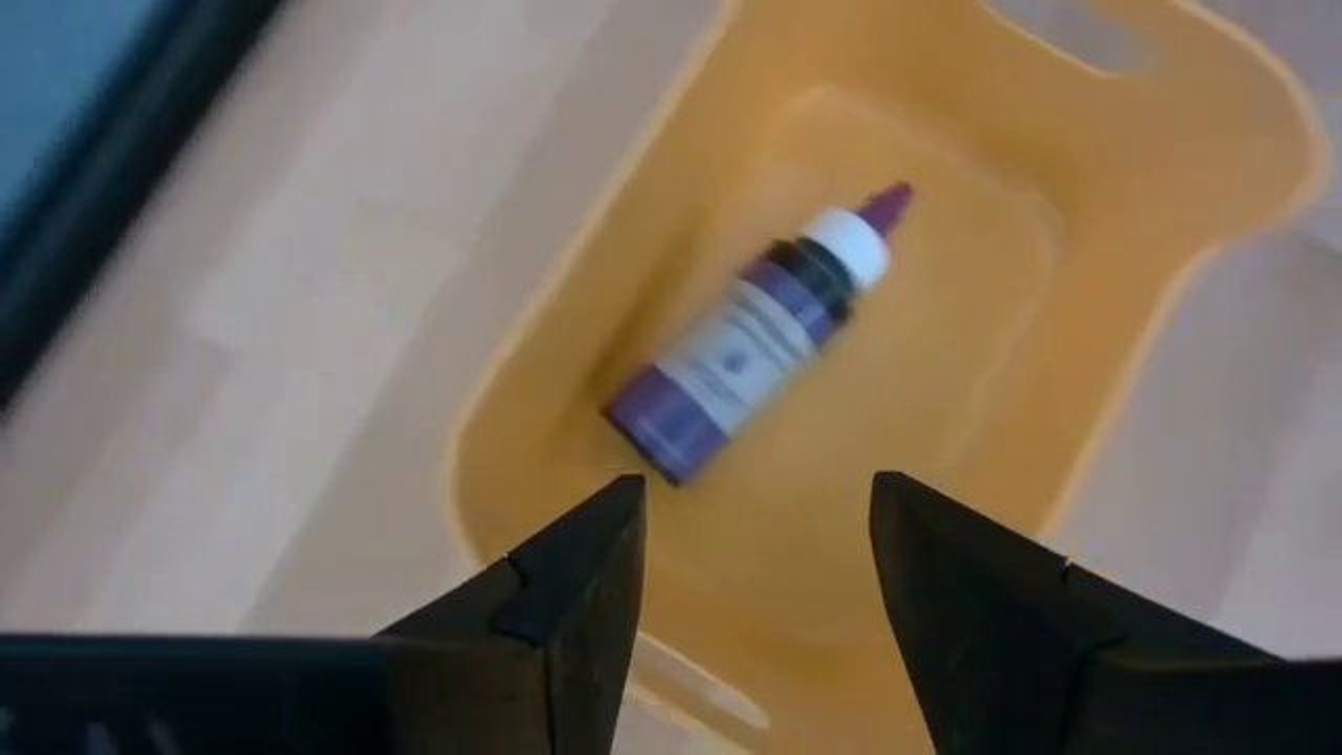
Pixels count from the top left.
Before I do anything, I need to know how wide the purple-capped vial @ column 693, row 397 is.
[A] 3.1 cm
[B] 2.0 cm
A
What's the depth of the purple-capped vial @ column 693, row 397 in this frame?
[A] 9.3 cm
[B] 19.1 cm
B
